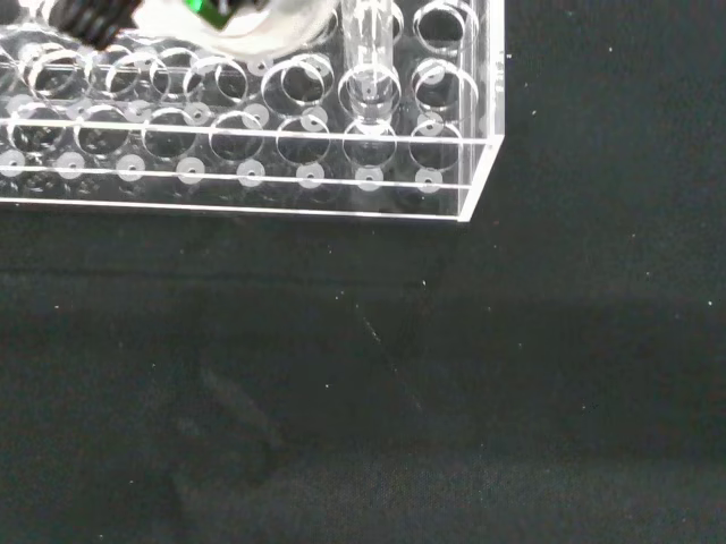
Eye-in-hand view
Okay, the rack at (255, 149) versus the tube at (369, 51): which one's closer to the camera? the tube
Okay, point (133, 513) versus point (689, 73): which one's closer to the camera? point (133, 513)
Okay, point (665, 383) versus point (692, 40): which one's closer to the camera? point (665, 383)
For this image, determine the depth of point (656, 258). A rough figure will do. 275 mm
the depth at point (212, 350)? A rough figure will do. 262 mm
